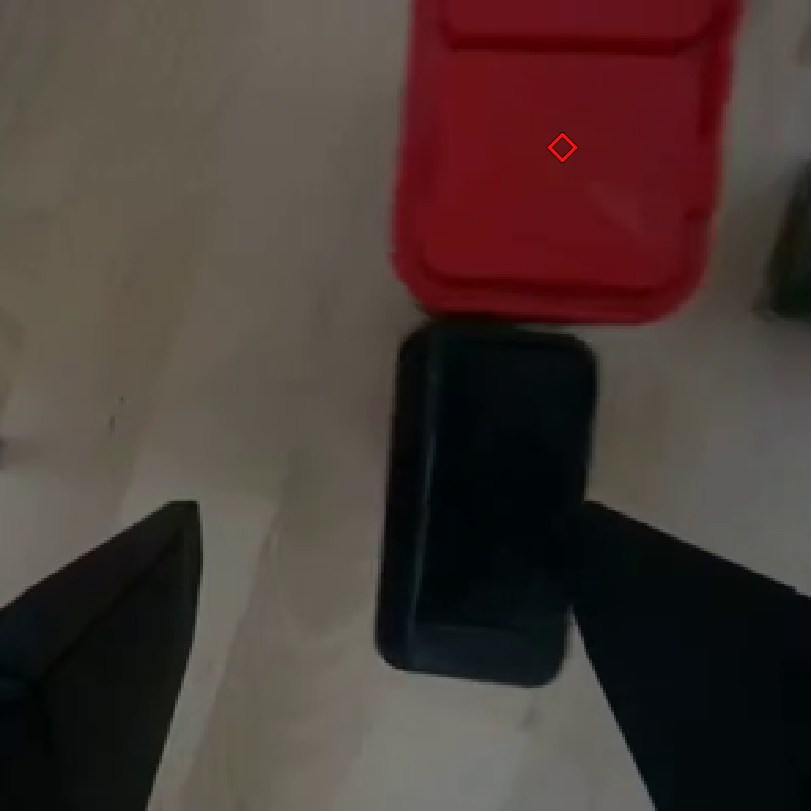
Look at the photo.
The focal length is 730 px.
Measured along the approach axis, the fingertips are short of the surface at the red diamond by two centimetres.
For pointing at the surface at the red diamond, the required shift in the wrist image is up.
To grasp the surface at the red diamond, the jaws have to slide right.
